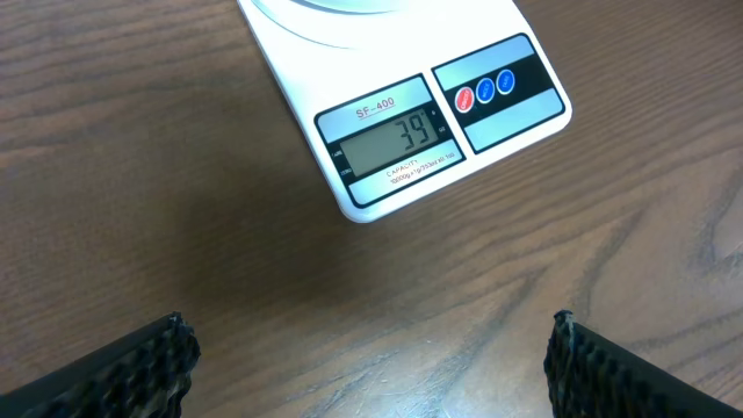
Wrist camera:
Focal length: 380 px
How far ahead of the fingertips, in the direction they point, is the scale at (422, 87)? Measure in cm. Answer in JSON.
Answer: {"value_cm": 14.7}
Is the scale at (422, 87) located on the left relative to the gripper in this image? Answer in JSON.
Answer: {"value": false}
